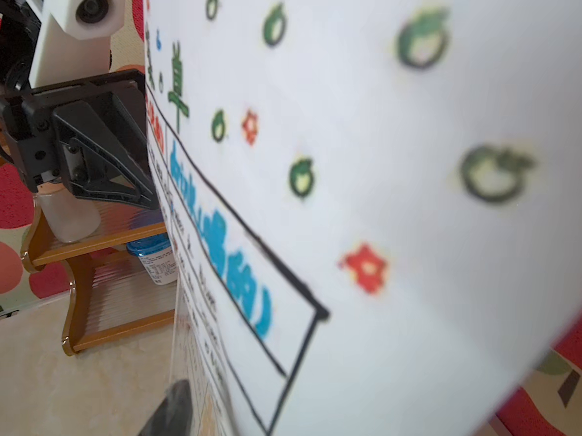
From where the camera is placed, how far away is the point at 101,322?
0.533 metres

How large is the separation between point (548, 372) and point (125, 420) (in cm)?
50.1

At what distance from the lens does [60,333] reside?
0.528 meters

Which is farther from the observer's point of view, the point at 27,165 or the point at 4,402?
the point at 4,402

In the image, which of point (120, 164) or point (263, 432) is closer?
point (263, 432)

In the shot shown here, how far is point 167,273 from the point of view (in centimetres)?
55.6

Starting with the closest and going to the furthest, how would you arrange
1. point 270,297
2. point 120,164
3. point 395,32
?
1. point 395,32
2. point 270,297
3. point 120,164

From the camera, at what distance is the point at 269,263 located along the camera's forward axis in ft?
0.206

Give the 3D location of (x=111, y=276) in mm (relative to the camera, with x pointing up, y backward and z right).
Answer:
(-103, -603, -341)

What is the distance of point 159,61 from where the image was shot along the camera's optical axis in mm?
109

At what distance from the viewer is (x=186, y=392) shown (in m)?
0.091

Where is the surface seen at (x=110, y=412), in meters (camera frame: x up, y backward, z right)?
(-0.247, -0.436, -0.247)

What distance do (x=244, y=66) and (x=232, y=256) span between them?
3.7 centimetres

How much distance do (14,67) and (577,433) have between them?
1.888 ft

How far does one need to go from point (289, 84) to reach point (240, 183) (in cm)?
2.4

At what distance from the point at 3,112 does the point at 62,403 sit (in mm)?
441

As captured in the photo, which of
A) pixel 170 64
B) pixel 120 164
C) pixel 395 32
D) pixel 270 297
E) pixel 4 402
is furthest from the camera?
pixel 4 402

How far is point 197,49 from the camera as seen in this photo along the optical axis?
78 mm

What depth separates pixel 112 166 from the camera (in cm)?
17.8

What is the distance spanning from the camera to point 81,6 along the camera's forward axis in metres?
0.147

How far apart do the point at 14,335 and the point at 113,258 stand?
190 mm

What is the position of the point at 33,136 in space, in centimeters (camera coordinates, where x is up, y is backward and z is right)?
(4.3, -17.5, -14.6)
